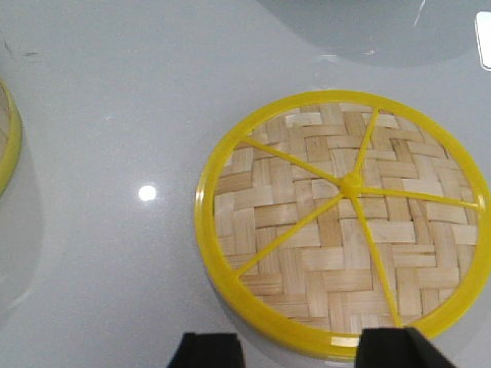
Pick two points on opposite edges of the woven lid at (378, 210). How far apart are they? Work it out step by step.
Real span ≈ 21.7 cm
Edge pixels: (205, 257), (484, 183)
Span in pixels = √((484 − 205)² + (257 − 183)²) = 289 px
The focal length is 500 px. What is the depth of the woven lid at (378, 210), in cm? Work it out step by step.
Depth = focal length × real span / span in pixels = 500 × 21.7 / 289 = 37.5 cm
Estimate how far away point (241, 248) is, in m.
0.346
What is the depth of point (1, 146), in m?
0.370
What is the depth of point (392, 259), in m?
0.339
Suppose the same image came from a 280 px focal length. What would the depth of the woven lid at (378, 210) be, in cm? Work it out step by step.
Depth = focal length × real span / span in pixels = 280 × 21.7 / 289 = 21.0 cm
